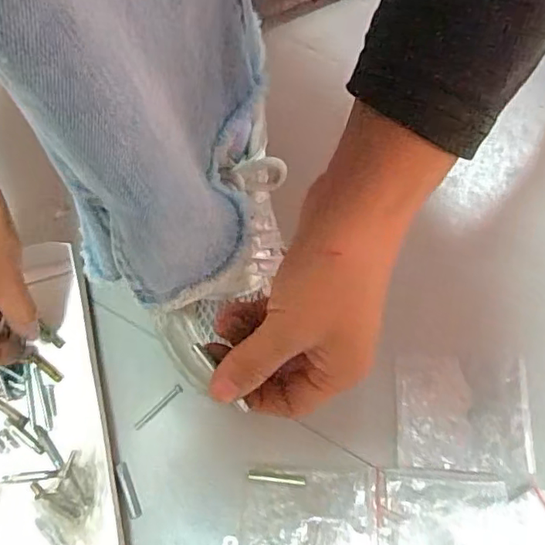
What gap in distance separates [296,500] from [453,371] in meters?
0.13

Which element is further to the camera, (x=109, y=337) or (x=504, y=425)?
(x=109, y=337)

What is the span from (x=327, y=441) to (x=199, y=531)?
9.4cm

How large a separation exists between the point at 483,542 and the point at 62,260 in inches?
12.52

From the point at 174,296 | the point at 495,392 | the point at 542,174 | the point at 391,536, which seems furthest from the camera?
the point at 542,174

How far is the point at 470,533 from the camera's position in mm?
324

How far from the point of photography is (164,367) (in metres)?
0.39

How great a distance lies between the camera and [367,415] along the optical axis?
370mm

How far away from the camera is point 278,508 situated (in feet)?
1.12

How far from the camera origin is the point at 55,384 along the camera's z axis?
38.2 cm

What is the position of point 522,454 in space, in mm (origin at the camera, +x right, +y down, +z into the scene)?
(152, 110, 347)

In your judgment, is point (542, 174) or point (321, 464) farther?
point (542, 174)

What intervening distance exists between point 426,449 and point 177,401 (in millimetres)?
161

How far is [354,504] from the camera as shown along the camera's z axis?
0.34 meters

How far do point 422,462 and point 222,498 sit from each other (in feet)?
0.41

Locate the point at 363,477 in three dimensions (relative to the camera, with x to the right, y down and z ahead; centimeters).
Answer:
(5.5, 12.5, 35.0)

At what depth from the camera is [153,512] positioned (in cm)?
34.9

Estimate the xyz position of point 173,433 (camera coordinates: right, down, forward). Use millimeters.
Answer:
(-64, 103, 369)

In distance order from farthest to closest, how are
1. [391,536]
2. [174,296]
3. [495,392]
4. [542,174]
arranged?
[542,174]
[495,392]
[391,536]
[174,296]

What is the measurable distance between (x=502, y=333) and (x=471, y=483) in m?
0.10

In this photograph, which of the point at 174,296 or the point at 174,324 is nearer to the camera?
the point at 174,296

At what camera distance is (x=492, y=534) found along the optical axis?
32.3 cm

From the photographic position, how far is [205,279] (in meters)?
0.23
